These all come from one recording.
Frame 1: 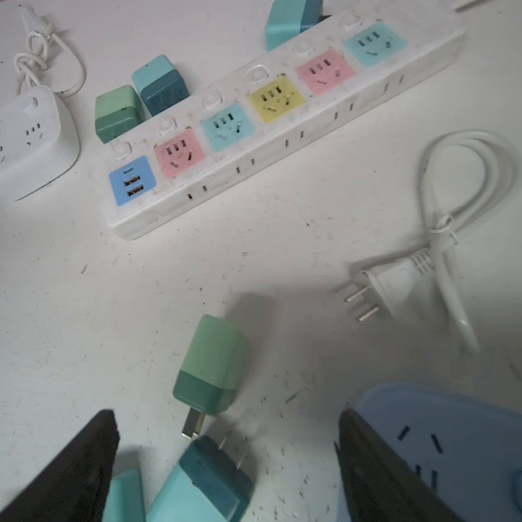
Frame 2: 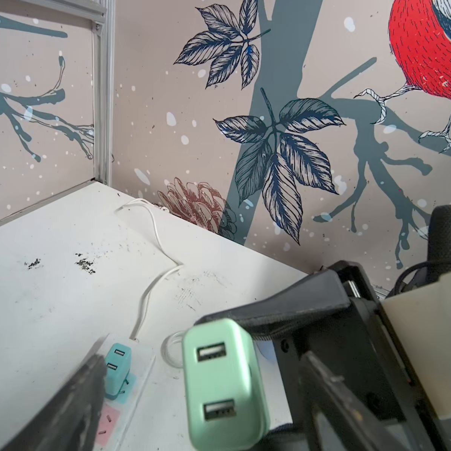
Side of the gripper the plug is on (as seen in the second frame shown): left
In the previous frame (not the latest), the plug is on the right.
